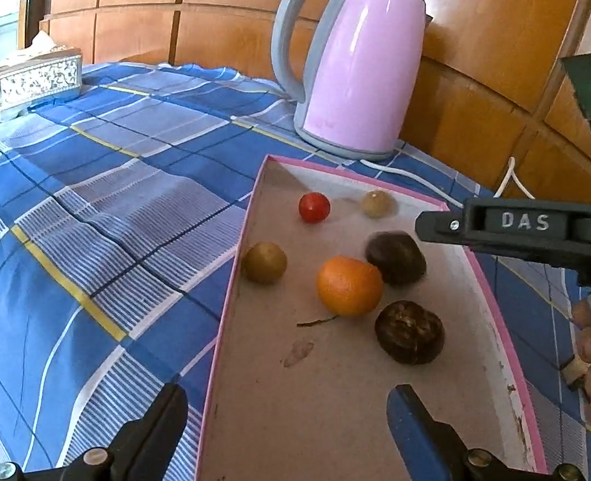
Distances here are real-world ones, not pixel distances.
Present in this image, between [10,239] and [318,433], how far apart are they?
27.0 cm

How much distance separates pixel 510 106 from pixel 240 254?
0.510 meters

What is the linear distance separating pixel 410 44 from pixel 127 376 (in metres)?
0.435

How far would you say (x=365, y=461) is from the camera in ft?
0.463

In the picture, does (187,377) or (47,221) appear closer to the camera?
(187,377)

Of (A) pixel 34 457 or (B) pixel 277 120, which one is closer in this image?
(A) pixel 34 457

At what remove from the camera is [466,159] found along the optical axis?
20.52 inches

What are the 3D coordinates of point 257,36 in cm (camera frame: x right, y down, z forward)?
(-7.4, -43.0, 61.0)

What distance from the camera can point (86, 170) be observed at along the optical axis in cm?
29.5

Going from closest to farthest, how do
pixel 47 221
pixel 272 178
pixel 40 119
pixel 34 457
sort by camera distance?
pixel 34 457
pixel 47 221
pixel 272 178
pixel 40 119

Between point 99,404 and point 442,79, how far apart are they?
60.7 centimetres

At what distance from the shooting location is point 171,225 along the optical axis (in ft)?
0.818

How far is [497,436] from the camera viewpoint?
0.163 meters

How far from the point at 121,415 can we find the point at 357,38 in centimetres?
41.9

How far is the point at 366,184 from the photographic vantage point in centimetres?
32.5

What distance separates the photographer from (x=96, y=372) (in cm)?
15.1

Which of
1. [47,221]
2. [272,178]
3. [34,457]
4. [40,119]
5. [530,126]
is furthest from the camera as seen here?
[530,126]

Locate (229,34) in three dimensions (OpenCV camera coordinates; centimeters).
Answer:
(-13.7, -45.6, 63.4)

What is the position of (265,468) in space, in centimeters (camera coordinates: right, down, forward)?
(-1.4, 10.4, 13.0)

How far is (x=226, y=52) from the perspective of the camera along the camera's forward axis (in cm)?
65.9

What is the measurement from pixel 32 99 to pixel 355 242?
56.9 centimetres

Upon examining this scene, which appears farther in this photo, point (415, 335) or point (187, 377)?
point (415, 335)

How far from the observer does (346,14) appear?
0.334 meters
